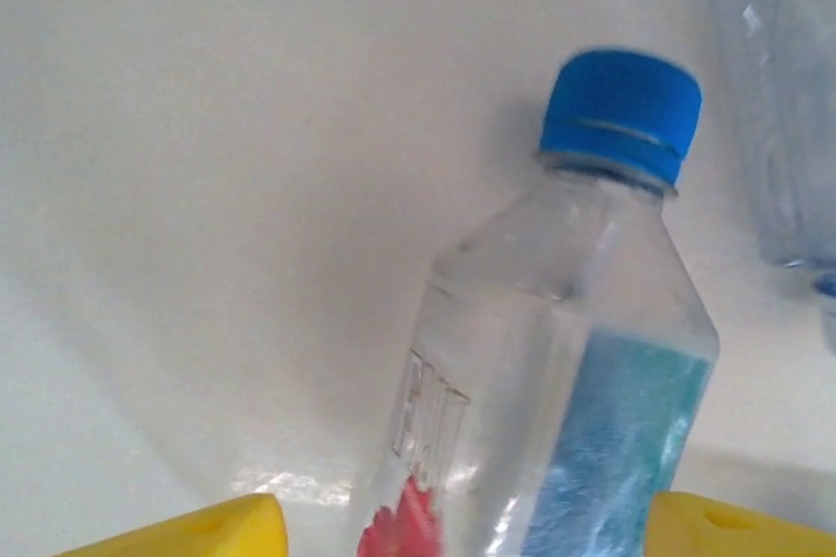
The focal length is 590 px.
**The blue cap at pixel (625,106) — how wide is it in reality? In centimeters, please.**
2.0 centimeters

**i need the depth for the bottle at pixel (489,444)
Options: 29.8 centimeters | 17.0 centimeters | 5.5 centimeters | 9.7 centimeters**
9.7 centimeters

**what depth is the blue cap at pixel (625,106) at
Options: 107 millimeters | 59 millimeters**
107 millimeters

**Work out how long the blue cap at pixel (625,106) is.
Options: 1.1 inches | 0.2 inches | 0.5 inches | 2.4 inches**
1.1 inches

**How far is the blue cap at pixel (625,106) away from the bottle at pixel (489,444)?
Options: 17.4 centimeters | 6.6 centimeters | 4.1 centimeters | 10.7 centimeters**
6.6 centimeters

